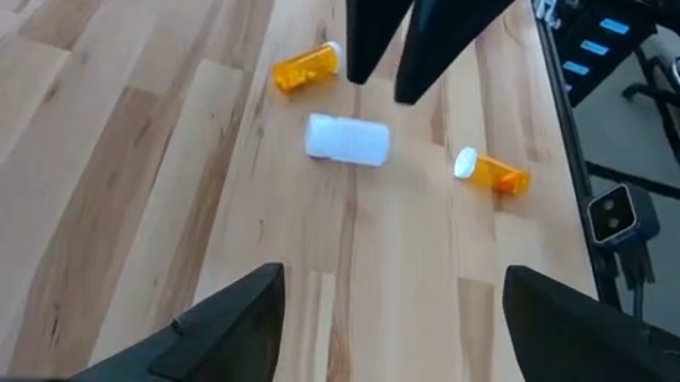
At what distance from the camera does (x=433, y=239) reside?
1.206 feet

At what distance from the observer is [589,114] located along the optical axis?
6.681ft

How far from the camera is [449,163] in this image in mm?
418

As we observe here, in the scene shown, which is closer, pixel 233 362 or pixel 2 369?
pixel 233 362

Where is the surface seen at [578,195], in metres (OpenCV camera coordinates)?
(0.229, 0.004, 0.444)

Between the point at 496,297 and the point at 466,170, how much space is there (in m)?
0.111

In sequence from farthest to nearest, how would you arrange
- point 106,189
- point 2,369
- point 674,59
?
point 674,59 > point 106,189 > point 2,369

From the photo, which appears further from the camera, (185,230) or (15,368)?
(185,230)

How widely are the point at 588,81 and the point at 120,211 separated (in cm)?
77.1

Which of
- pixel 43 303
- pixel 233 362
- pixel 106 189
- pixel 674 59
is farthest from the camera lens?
pixel 674 59

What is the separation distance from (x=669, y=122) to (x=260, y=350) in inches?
105.64

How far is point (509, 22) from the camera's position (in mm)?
579

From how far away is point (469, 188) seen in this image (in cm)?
40.8

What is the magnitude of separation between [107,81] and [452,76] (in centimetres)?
31.5

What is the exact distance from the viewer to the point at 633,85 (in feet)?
7.532

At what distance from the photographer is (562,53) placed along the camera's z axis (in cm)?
75.7

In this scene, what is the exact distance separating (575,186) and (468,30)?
0.263 metres

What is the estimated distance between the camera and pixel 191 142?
13.83 inches

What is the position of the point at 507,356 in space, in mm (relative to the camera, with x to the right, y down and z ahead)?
(120, 119, 331)

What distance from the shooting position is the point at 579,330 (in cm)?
7.4

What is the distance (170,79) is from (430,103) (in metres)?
0.231

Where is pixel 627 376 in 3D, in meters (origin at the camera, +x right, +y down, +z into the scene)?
(0.040, 0.026, 0.063)

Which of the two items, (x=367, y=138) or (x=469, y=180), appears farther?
(x=469, y=180)
